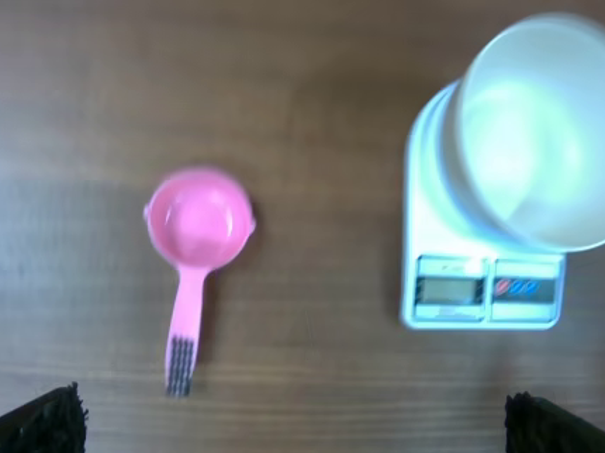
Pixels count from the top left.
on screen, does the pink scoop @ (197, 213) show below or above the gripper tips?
The pink scoop @ (197, 213) appears above the gripper tips in the shot.
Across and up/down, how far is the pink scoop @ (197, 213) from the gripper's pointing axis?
Shift 3.4 inches to the left and 2.2 inches down.
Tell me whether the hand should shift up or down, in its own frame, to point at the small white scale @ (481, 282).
Shift down.
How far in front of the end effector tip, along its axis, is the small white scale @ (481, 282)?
Approximately 10.7 inches.
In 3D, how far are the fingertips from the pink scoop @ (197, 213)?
It's 11.2 inches.
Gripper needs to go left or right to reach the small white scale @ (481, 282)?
Should be right.
